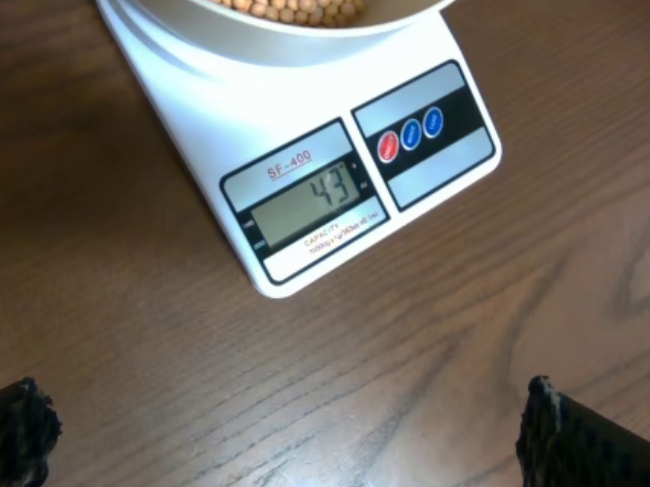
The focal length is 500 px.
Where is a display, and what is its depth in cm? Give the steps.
Pixel: (326, 190)
Edge pixels: (259, 228), (350, 180)
Size in the image = sqrt((350 - 259)^2 + (228 - 180)^2) = 103 px
Real size ≈ 5.0 cm
Depth = focal length * real size / size in the image = 500 * 5.0 / 103 = 24.3 cm
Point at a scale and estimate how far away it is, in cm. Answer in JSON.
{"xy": [329, 148], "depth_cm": 23.2}
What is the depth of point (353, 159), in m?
0.236
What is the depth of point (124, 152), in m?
0.228
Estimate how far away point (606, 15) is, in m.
0.310
